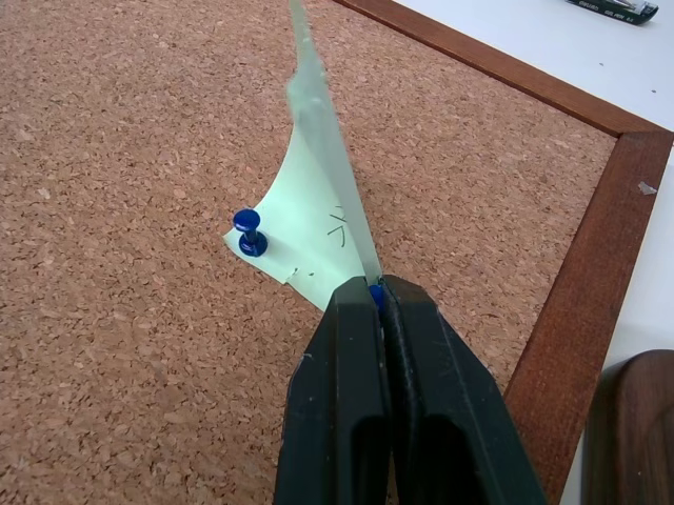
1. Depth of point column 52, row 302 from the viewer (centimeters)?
About 9.7 cm
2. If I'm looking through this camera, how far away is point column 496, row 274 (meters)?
About 0.118 m
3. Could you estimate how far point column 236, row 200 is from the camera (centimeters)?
About 12.1 cm
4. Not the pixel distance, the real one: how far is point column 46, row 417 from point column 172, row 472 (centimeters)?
About 2.9 cm
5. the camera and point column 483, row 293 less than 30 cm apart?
Yes
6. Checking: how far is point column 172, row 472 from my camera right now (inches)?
About 3.2 in
